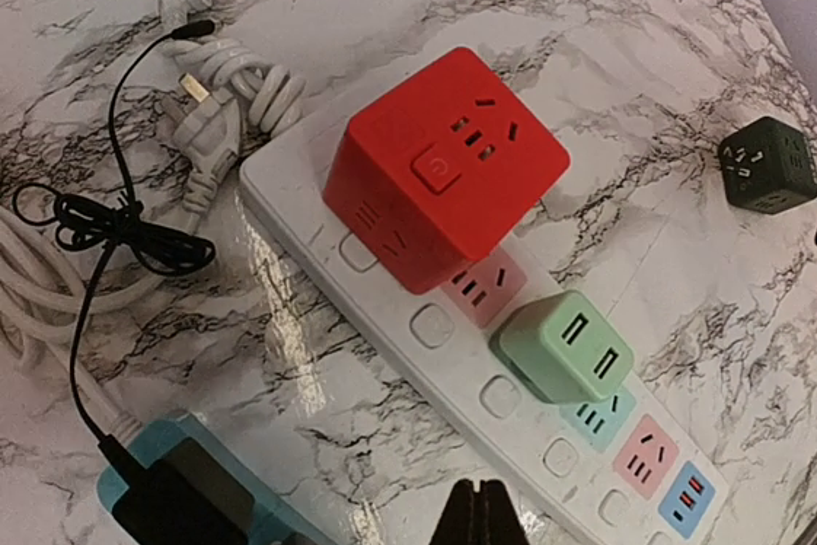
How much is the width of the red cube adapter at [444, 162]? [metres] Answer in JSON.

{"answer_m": 0.078}

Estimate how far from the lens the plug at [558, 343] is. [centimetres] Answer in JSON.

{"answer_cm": 16.6}

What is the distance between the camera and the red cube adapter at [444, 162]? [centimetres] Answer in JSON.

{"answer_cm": 14.8}

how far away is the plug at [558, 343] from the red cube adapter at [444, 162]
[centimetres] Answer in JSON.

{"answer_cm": 7.3}

